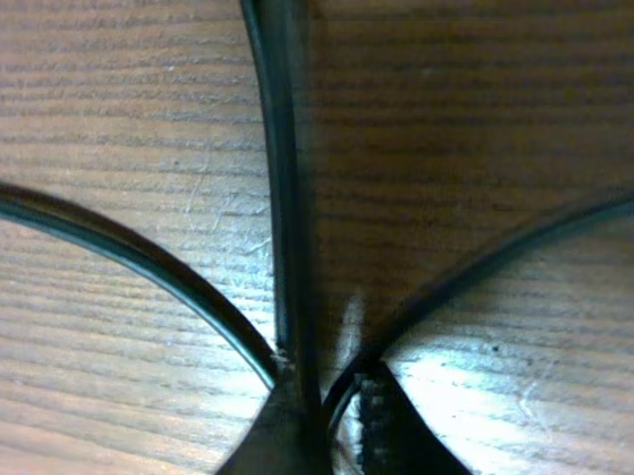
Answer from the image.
| the point at 573,19 or the point at 318,298 in front | The point at 573,19. |
| the point at 235,292 observed depth | 4.1 inches. |
| sensor-to-point at 633,393 distance | 3.6 inches. |
| est. distance the point at 235,292 to the point at 291,160 | 1.4 inches. |
| camera range to the point at 32,325 | 4.8 inches. |
| the point at 530,316 camera range | 3.6 inches. |
| the point at 291,160 observed depth | 3.5 inches. |
